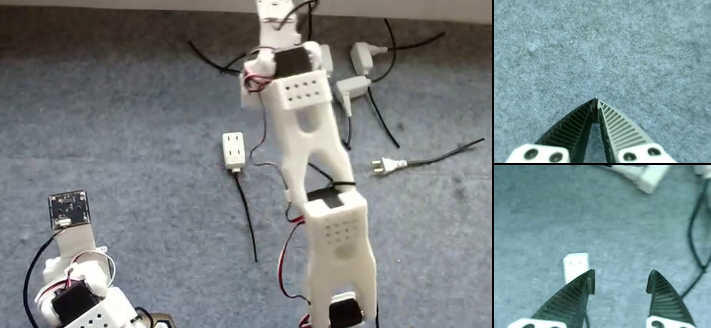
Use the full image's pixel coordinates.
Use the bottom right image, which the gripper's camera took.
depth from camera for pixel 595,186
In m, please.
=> 0.209
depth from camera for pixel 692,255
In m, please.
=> 0.209
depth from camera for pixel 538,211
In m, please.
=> 0.219
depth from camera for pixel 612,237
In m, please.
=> 0.214
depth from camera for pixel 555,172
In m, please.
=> 0.211
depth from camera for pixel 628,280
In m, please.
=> 0.219
